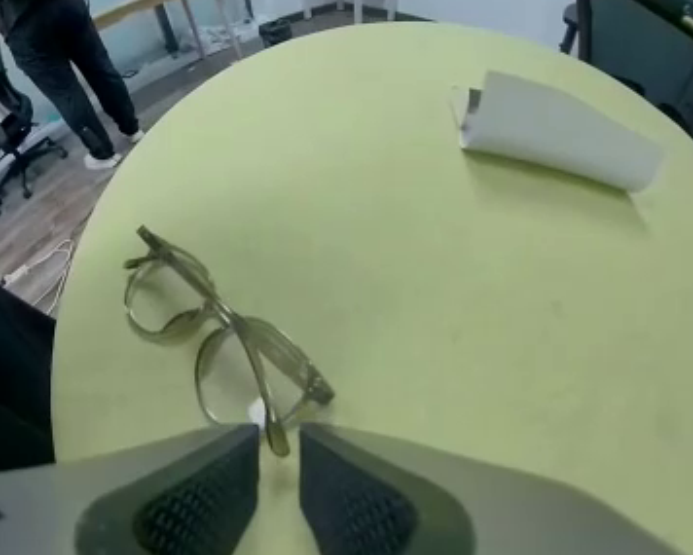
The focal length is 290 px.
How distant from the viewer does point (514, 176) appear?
20.9cm

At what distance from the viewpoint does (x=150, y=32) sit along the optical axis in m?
1.711

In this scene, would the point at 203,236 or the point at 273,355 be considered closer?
the point at 273,355

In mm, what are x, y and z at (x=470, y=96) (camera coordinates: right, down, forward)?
(105, -142, 216)

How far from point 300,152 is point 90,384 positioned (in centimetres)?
21.3

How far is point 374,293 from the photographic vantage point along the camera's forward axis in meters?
0.157

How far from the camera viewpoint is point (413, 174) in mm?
204

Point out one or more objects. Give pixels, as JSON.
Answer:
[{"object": "glasses", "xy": [220, 335]}, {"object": "case", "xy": [553, 131]}]

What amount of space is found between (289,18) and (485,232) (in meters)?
3.448

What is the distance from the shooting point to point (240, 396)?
0.125 metres

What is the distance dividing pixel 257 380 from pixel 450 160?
199 millimetres

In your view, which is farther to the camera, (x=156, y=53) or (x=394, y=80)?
(x=156, y=53)

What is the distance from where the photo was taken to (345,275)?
16.2cm

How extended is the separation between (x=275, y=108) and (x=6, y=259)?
73.31 inches

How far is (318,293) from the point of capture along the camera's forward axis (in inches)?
6.11

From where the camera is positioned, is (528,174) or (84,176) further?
(84,176)

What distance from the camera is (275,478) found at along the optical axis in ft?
0.359

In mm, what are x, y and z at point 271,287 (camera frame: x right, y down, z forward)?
(-40, 5, 155)
